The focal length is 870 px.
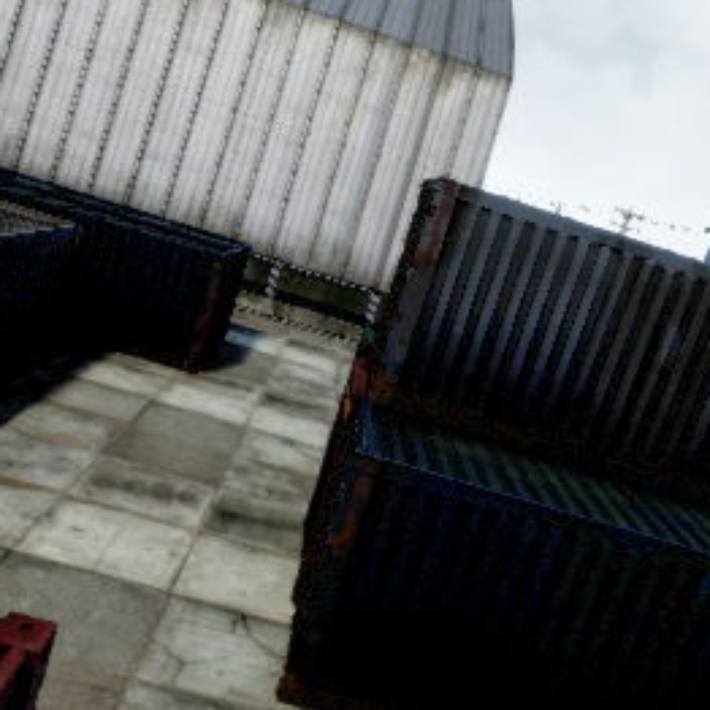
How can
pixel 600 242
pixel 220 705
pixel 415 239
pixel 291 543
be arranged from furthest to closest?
1. pixel 291 543
2. pixel 415 239
3. pixel 600 242
4. pixel 220 705

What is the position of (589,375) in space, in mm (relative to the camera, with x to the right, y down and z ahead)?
(3120, 280, 11414)

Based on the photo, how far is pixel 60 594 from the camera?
405 inches

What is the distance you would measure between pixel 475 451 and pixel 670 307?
3.19 m

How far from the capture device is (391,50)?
3468 centimetres

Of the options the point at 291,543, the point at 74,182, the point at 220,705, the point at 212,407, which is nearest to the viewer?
the point at 220,705

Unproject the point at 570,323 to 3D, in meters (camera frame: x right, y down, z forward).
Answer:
(2.83, -0.40, 11.29)

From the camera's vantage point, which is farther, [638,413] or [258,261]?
[258,261]

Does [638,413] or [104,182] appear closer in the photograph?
[638,413]

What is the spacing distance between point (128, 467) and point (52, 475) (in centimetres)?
148

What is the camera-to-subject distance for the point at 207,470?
15.7 metres

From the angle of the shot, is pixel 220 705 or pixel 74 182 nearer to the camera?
pixel 220 705

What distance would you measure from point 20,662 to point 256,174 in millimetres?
31374

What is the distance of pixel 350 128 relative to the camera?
1357 inches

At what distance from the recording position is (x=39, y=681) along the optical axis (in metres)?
4.39

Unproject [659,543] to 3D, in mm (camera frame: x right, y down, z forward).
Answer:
(3281, 2027, 9135)

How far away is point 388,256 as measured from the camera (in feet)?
113

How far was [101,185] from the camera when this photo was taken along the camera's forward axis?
3380 cm

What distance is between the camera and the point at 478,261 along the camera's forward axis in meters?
11.1

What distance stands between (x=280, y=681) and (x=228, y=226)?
2629cm

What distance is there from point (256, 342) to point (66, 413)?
11658mm

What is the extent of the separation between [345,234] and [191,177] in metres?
6.32

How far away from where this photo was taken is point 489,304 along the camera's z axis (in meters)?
11.2
